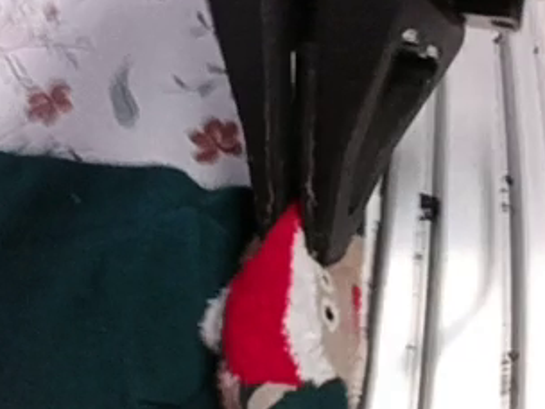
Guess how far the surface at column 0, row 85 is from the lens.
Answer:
Roughly 8.3 inches.
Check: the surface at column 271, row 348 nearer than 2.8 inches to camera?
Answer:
Nope
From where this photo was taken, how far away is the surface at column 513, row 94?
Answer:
The depth is 9.0 inches.
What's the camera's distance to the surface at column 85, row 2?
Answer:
About 9.3 inches.
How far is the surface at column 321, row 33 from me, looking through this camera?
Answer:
Estimated at 5.2 inches.
